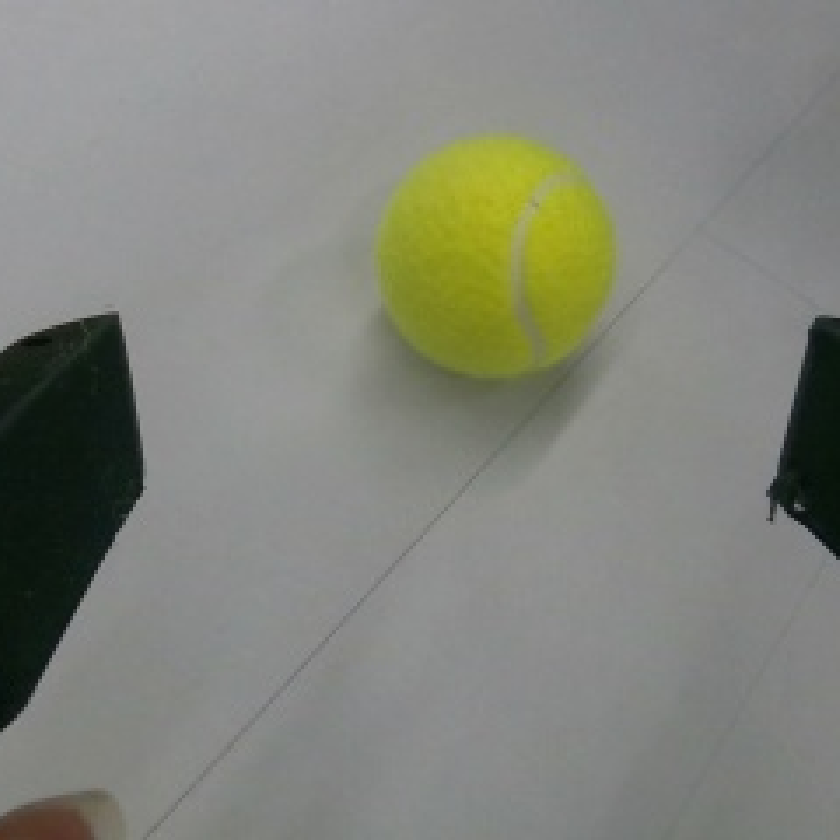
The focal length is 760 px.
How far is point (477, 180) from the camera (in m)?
0.187
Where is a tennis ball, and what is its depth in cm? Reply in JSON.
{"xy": [498, 229], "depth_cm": 18.4}
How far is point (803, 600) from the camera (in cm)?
21.0
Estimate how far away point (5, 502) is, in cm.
7.0
